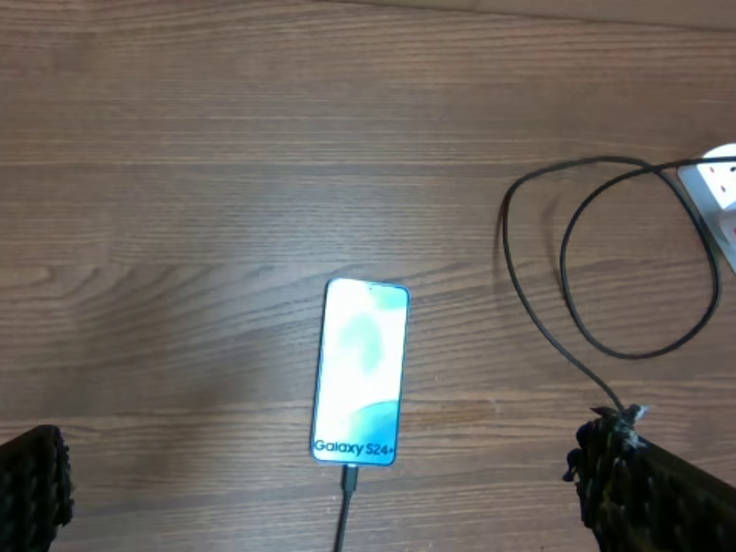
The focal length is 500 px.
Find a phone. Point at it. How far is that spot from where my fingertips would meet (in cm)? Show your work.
Where the fingertips would meet: pixel (304, 453), depth: about 9.5 cm
Phone: pixel (367, 305), depth: about 44.6 cm
Ahead = object depth - fingertip depth = 44.6 - 9.5 = 35.1 cm
Right of the fingertips: about 5.2 cm
Down from the fingertips: about -0.8 cm
Distance = sqrt(ahead^2 + right^2 + down^2) = sqrt(35.1^2 + 5.2^2 + (-0.8)^2) = 35.5 cm
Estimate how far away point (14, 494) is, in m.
0.08
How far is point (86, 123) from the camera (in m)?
0.43
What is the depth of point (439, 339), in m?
0.46
